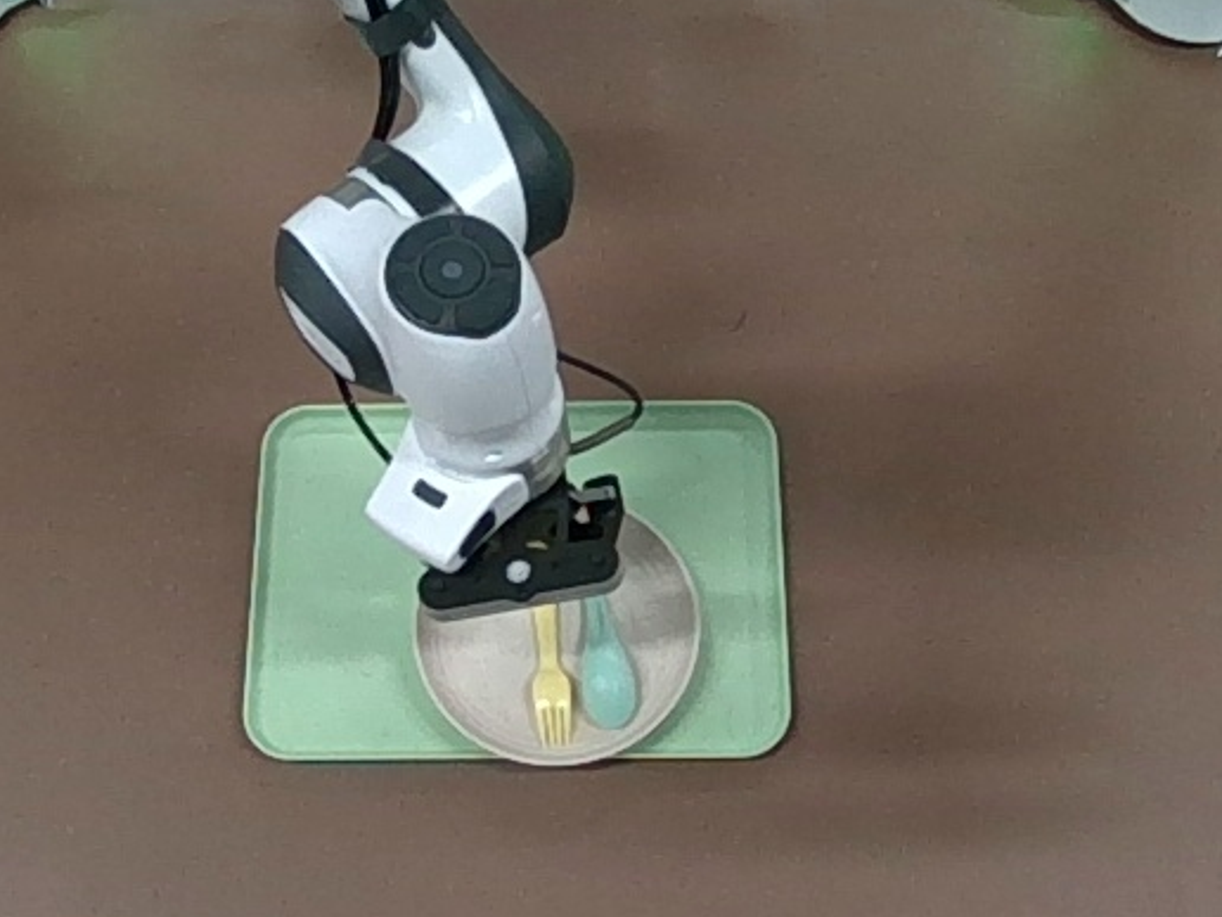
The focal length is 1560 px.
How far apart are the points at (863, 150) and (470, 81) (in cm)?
50.9
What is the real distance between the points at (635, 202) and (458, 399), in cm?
48.9
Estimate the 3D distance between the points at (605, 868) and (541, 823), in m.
0.053
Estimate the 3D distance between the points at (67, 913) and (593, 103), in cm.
73.4
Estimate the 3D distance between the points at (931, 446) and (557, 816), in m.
0.392
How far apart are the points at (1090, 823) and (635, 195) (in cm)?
58.1
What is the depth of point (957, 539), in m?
1.138
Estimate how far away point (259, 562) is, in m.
1.134
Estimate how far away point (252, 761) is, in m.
1.099
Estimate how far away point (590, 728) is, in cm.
108.5
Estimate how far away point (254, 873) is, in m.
1.061
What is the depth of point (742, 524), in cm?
114.3
